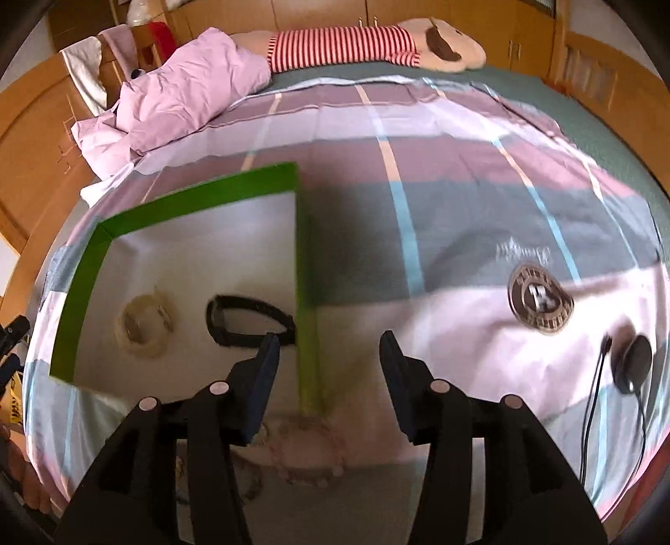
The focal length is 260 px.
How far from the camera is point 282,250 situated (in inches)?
9.99

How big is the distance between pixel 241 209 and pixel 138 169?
0.376 m

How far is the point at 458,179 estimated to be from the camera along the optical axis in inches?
11.22

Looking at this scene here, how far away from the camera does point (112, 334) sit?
219 mm

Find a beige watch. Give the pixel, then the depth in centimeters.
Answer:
(144,325), 22.0 centimeters

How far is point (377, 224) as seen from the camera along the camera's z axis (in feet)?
0.848

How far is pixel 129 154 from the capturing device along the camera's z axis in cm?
37.9

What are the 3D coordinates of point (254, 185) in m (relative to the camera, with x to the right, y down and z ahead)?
(-0.074, -0.084, 0.232)

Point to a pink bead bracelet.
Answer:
(312, 453)

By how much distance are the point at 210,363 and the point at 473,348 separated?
0.724 feet

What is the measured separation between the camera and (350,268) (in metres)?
0.234

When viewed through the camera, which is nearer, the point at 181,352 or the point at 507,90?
the point at 181,352

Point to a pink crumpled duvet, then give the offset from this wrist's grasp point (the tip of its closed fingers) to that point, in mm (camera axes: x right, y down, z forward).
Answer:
(180,99), offset (-353, -442, 293)

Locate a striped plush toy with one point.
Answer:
(355, 46)

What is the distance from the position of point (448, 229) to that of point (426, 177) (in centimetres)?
8.7

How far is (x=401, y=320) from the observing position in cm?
20.1

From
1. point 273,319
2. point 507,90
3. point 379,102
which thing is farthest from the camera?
point 507,90

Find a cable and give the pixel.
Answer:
(630, 363)

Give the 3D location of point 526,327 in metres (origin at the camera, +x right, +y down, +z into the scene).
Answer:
(0.169, 0.047, 0.174)

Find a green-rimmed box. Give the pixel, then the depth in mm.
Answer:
[197, 195], 230 mm

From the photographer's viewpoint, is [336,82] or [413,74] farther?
[413,74]

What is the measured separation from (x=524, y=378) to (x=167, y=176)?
579mm

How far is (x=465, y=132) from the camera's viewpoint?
0.350 m
